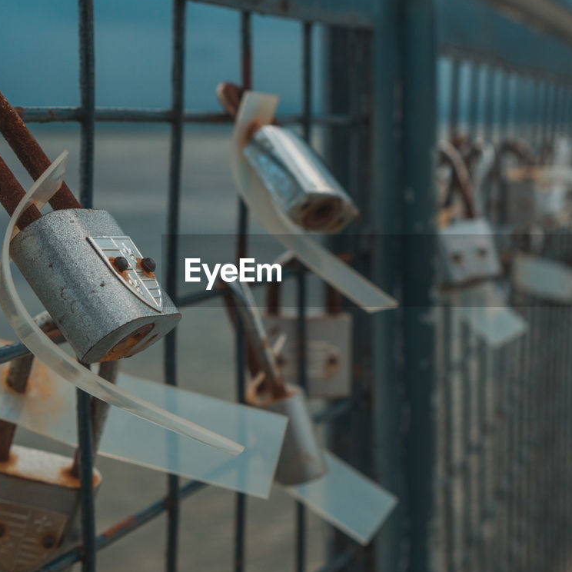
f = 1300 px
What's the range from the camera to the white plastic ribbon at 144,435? 41.0 cm.
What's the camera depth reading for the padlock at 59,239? 32.4 cm.
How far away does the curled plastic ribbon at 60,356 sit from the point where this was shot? 32.0 cm.
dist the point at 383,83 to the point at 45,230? 30.0 cm.
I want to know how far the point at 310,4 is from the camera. 51.6 cm.
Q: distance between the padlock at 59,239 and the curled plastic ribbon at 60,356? 2.9 cm.
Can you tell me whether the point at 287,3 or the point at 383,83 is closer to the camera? The point at 287,3.
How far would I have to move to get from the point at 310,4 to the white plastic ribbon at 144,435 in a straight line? 19.7 cm.
